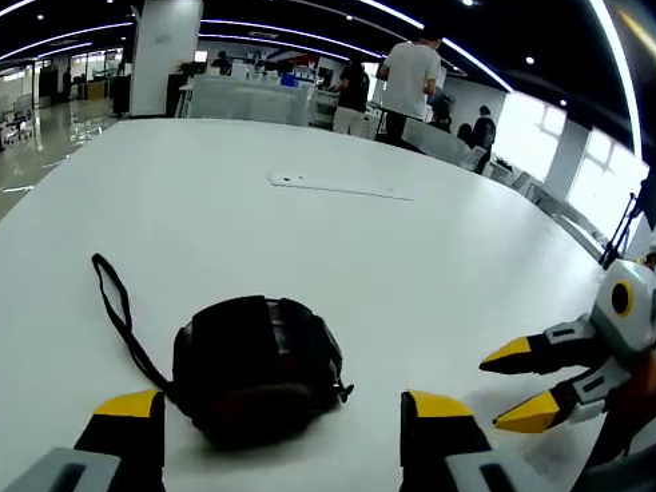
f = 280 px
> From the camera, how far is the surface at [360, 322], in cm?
24.6 cm
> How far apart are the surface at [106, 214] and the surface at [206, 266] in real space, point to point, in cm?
17.5 cm
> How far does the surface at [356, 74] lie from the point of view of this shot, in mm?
2572 mm
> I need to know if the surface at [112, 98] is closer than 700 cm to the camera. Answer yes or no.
yes
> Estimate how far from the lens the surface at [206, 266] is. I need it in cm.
25.3 cm
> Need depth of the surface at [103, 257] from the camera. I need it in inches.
8.6 in
